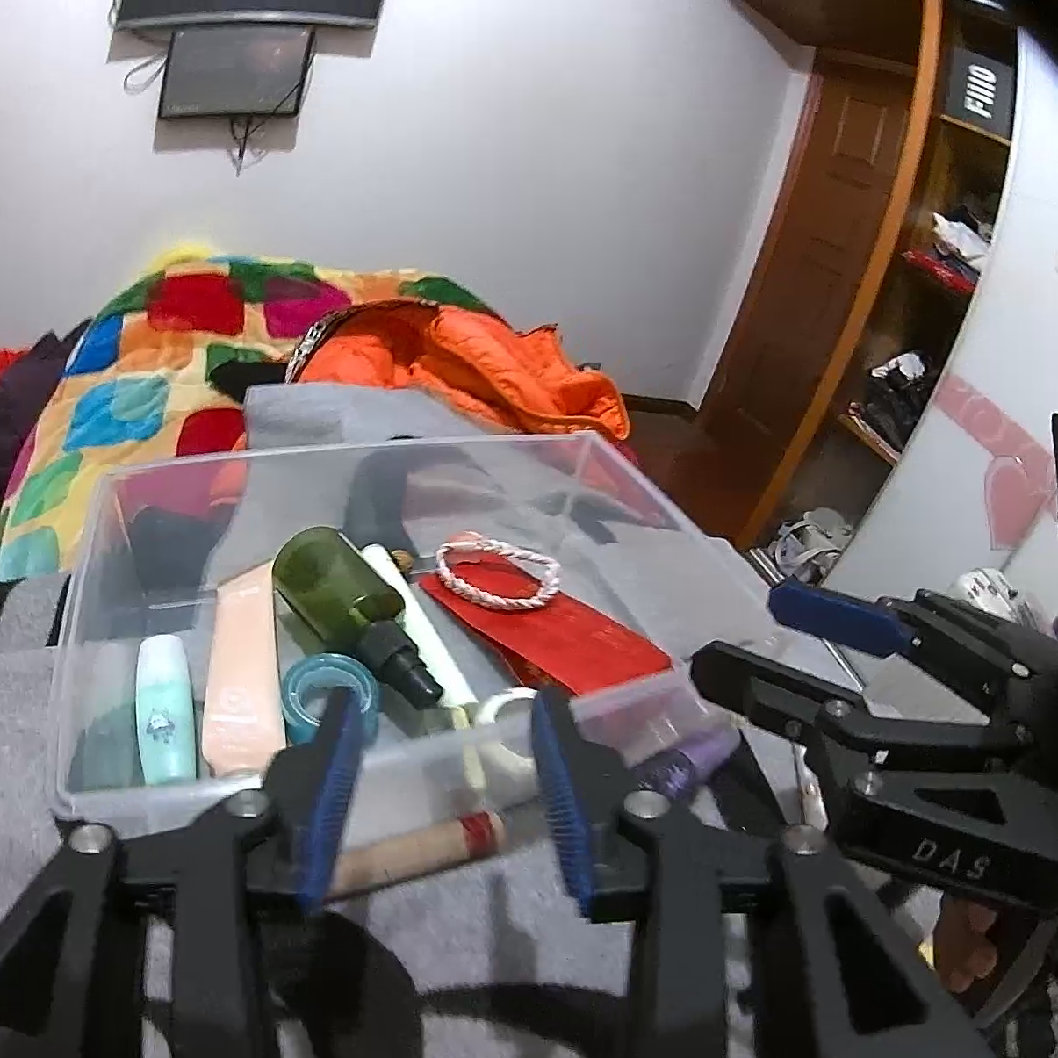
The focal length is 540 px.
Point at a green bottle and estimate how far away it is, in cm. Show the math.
Position in the image: (324, 579)
Endpoints: (332, 651), (395, 590)
Span in the image = √((395 - 332)² + (651 - 590)²) = 88 px
True span ≈ 3.6 cm
Distance = focal length × true span / span in the image = 540 × 3.6 / 88 = 22.1 cm
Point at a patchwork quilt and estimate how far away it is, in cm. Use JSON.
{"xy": [139, 392], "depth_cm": 55.5}
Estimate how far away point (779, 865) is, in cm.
5.9
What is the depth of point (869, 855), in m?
0.076
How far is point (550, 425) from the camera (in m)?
0.490
